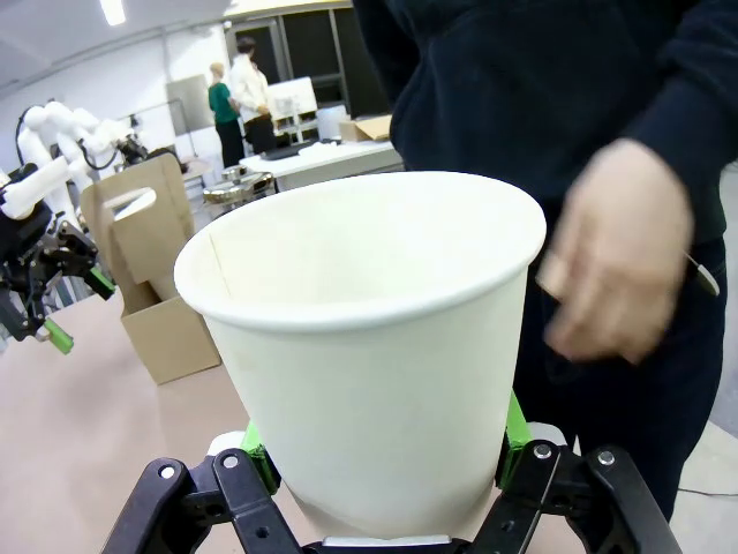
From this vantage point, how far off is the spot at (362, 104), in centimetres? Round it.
Roughly 614 centimetres.
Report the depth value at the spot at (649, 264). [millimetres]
It's 195 millimetres away.
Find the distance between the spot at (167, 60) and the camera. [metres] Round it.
Its depth is about 4.94 metres.
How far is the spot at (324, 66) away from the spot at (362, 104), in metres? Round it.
0.85 metres
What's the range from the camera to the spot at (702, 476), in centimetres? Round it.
About 96 centimetres from the camera.
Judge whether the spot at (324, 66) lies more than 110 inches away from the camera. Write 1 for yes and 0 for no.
1
